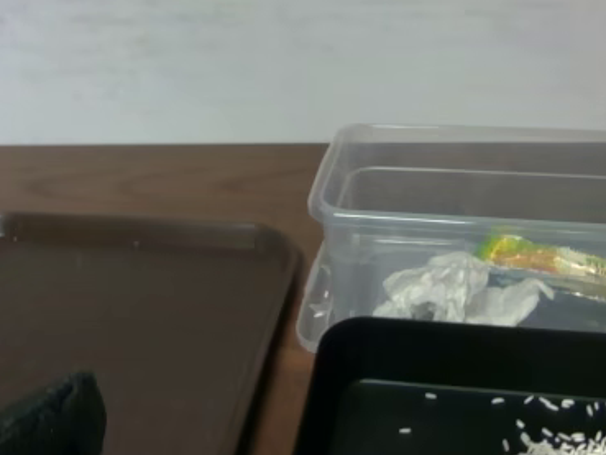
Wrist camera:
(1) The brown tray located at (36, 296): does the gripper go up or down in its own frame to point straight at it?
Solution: down
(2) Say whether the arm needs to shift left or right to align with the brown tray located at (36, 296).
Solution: left
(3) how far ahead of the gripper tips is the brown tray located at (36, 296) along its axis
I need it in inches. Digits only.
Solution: 9.8
